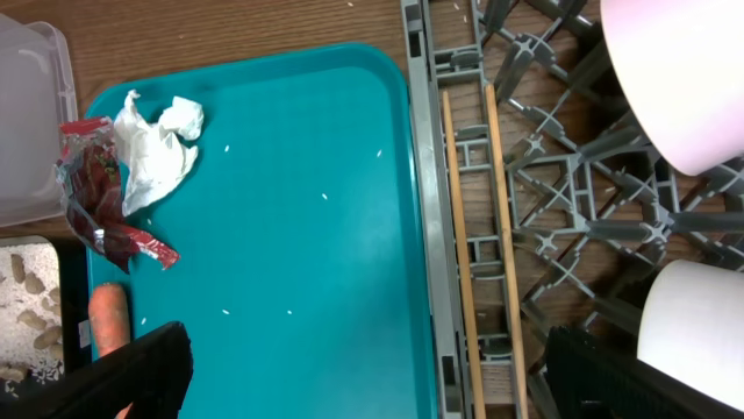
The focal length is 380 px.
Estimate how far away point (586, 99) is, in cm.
27.1
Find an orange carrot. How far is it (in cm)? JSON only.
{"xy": [107, 306], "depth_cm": 32.1}
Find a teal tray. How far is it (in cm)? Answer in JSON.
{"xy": [303, 261], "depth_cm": 31.3}
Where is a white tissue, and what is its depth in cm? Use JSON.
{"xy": [158, 161], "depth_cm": 31.3}
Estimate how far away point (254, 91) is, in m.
0.327
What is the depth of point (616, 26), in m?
0.176
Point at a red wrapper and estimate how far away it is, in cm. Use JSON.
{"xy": [88, 176], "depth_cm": 28.5}
